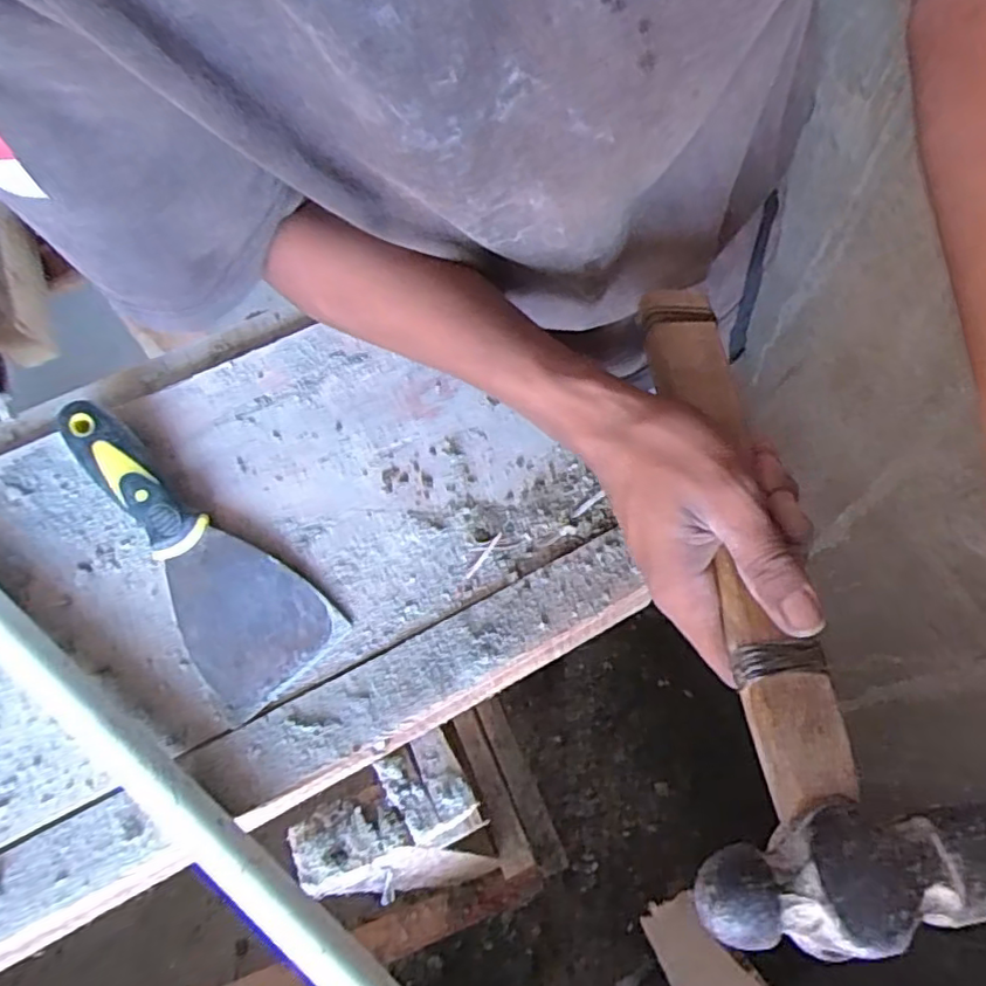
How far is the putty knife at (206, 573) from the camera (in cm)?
36.7
